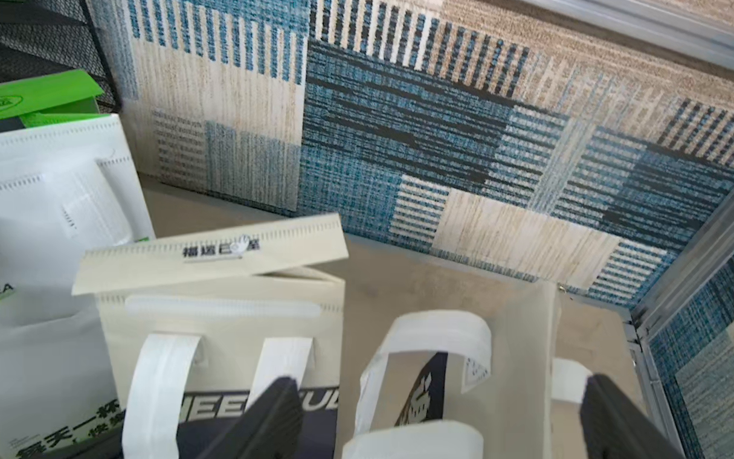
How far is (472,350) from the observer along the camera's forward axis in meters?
0.238

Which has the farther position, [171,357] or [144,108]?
[144,108]

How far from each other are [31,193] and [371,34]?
0.318m

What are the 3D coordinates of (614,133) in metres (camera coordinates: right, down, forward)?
(0.301, -0.107, 0.441)

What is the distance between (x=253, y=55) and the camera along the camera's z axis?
500mm

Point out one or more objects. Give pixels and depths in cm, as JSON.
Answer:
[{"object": "white strip", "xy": [222, 306], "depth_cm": 24.0}]

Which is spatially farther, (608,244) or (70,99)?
(608,244)

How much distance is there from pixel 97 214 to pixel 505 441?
10.51 inches

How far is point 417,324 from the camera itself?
25.3 cm

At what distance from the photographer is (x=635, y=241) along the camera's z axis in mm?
533

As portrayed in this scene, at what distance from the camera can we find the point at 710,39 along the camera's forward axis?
322 mm

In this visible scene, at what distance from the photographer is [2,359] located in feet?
1.031

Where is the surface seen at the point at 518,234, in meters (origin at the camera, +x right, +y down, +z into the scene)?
(0.225, 0.006, 0.578)

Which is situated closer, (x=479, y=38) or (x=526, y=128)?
(x=479, y=38)

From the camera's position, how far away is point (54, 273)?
30.1 centimetres

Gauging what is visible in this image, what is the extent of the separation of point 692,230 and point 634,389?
0.705 feet

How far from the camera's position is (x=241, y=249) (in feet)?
0.776

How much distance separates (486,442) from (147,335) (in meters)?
0.180
